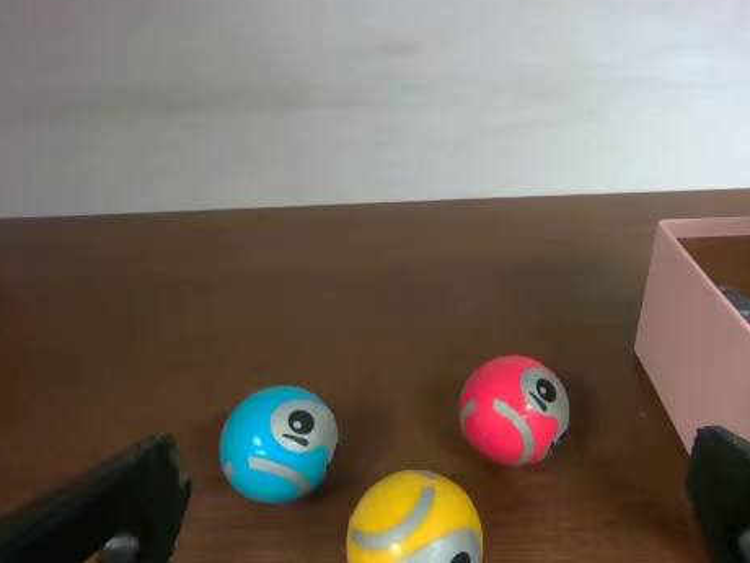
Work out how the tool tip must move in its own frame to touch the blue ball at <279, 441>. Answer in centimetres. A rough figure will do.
Measured from the fingertips in the gripper's frame, the blue ball at <279, 441> lies 8 centimetres left, 11 centimetres down and 12 centimetres forward.

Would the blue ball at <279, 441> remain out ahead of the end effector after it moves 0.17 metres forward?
No

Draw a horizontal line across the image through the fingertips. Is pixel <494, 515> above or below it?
Pixel <494, 515> appears below the fingertips in the image.

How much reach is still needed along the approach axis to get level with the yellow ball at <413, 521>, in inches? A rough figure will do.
To be level with the yellow ball at <413, 521>, the gripper must still advance 3 inches.

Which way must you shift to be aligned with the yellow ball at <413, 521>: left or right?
Compared with the jaws, the yellow ball at <413, 521> is off to the left.

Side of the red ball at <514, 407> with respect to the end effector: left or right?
From the hand's current position, the red ball at <514, 407> is to the right.

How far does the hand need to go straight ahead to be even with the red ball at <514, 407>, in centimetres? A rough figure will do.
Moving straight along its axis, the tool tip reaches the level of the red ball at <514, 407> after 14 centimetres.

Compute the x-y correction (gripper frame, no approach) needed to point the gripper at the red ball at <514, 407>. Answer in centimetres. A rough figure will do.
In the gripper's own frame, pointing the fingers straight at the red ball at <514, 407> calls for a shift of 4 centimetres right and 11 centimetres down.

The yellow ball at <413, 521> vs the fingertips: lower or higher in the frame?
In the frame, the yellow ball at <413, 521> appears lower than the fingertips.

